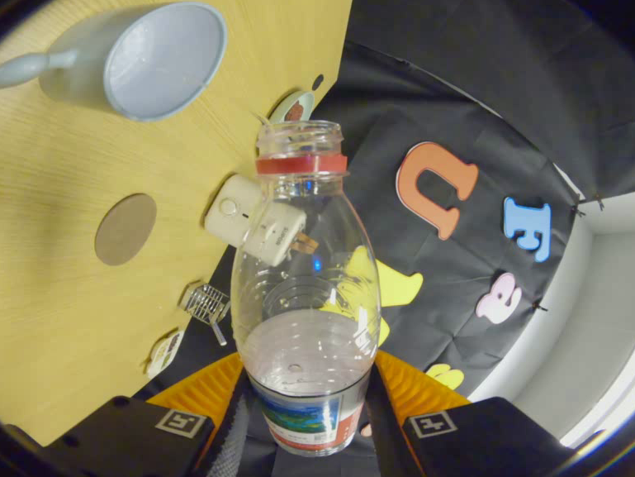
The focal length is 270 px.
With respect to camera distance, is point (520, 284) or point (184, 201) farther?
point (520, 284)

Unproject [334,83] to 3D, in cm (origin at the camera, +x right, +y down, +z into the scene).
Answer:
(6.8, -64.8, 83.9)

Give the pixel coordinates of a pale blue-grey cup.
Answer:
[161,59]

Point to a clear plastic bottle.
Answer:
(305,286)

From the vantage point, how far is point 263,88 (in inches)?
17.79

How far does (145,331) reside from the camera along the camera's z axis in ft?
1.687

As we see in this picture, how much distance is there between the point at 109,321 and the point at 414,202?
3.089 ft

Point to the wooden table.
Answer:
[20,286]

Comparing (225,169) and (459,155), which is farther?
(459,155)

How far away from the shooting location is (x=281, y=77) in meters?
0.480

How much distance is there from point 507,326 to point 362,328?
4.617 feet

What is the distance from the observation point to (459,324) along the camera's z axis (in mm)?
988

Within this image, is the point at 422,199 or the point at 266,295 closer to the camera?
the point at 266,295

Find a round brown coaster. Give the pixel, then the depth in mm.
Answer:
(126, 228), 321 mm

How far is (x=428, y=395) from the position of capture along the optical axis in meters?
0.086

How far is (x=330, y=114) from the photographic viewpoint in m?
0.833

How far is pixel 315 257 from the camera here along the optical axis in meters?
0.090

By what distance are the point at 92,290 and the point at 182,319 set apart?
471mm

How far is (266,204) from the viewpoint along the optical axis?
0.094 metres

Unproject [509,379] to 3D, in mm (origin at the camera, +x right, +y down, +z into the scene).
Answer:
(1219, 996, 1145)

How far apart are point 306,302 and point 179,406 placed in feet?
0.236
